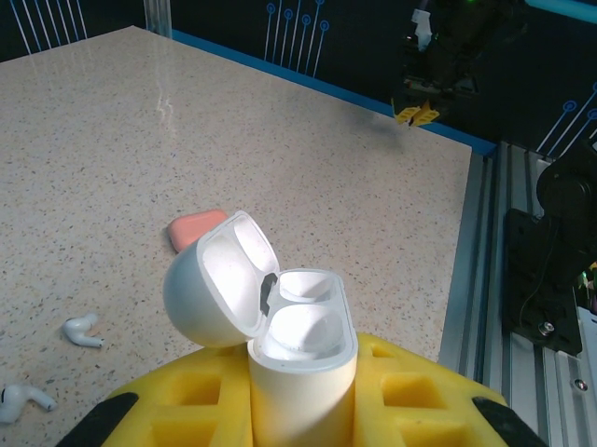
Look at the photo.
> What's the z-distance of the point at (305, 175) from the camera?
46.7 cm
> Checking: how far is the lid at (218, 280) from my camera right now?
6.5 cm
> Compare the depth of the closed salmon-pink case at (194, 229) and the white charging case at (300, 372). Which is farther?
the closed salmon-pink case
> Of the point at (54, 402) and the point at (37, 189), which has the smaller depth?
the point at (54, 402)
